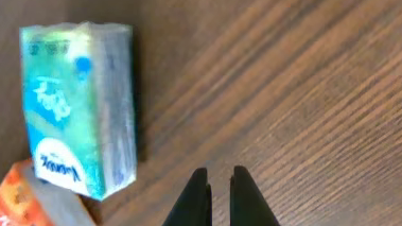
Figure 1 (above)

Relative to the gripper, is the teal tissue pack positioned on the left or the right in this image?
Left.

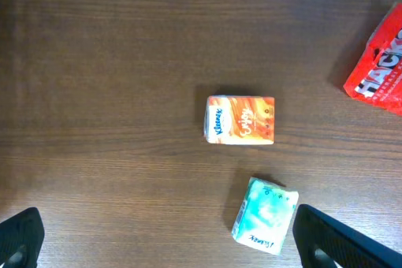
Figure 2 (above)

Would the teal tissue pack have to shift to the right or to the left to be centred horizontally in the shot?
Left.

